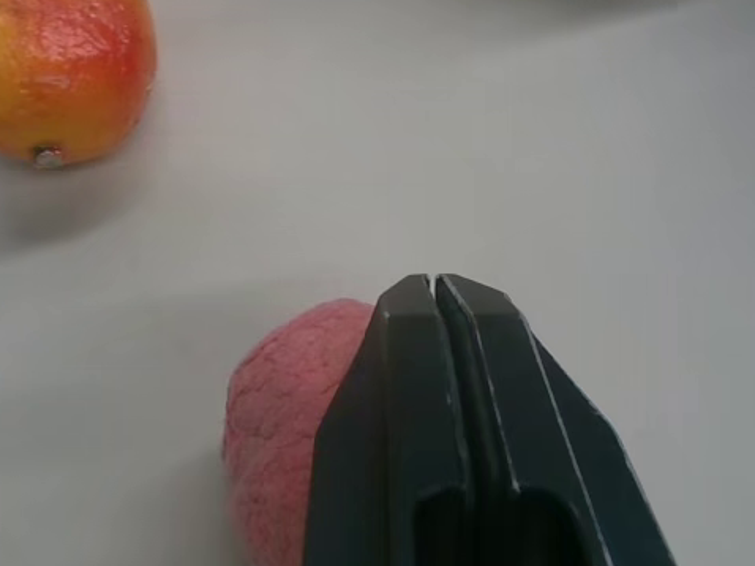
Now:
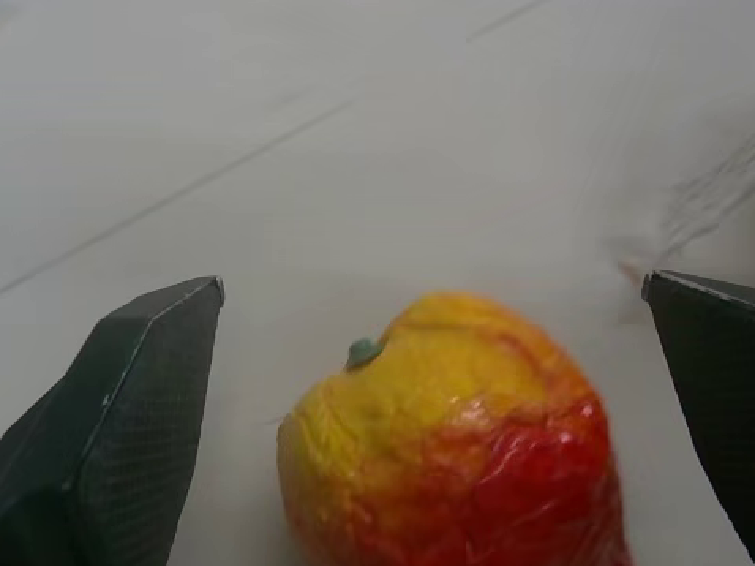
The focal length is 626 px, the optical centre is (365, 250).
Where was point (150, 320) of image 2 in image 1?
on the gripper
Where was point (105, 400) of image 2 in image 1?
on the gripper
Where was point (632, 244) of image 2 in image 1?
out of view
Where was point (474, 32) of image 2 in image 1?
out of view
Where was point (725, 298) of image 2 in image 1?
on the gripper
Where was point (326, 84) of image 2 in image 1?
out of view
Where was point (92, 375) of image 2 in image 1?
on the gripper
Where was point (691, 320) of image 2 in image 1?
on the gripper
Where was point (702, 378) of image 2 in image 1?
on the gripper
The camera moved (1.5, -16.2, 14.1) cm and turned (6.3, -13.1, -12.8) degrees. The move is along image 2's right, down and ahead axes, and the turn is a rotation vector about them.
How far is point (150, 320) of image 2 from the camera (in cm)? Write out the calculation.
Match in image 1: it moves with the camera, so can't triangulate
Depth ≈ 7.2 cm
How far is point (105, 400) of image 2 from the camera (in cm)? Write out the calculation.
Match in image 1: it moves with the camera, so can't triangulate
Depth ≈ 6.1 cm
